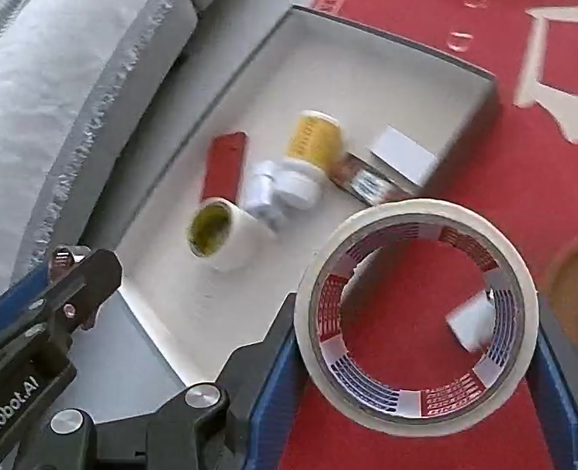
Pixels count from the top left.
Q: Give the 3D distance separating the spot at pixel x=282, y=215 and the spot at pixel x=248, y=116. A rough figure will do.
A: 5 inches.
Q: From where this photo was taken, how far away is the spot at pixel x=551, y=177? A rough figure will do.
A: 10 inches.
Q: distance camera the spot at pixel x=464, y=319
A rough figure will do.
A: 10 inches.
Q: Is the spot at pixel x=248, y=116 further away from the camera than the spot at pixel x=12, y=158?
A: No.
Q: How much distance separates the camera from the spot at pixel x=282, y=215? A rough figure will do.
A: 13 inches.
